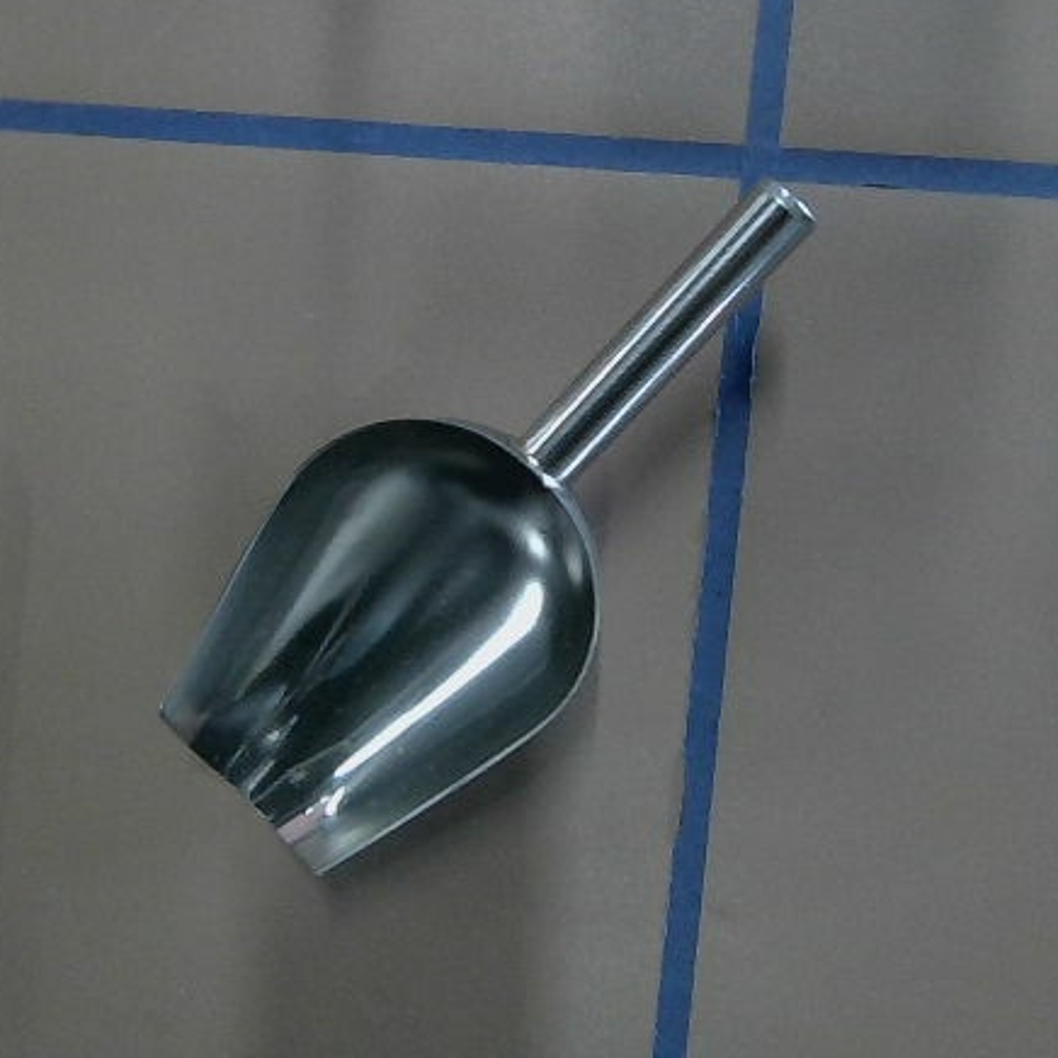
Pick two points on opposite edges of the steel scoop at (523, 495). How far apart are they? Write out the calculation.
Actual size ≈ 23.3 cm
Edges: (235, 784), (808, 211)
Size in pixels = √((808 - 235)² + (784 - 211)²) = 810 px
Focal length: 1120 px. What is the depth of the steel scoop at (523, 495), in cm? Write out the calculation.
Distance from the camera = focal length × actual size / size in pixels = 1120 × 23.3 / 810 = 32.2 cm
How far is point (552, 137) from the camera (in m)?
0.340
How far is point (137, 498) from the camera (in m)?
0.357
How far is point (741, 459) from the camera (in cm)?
33.6
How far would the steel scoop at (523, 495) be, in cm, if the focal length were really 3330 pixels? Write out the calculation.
Distance from the camera = focal length × actual size / size in pixels = 3330 × 23.3 / 810 = 95.8 cm
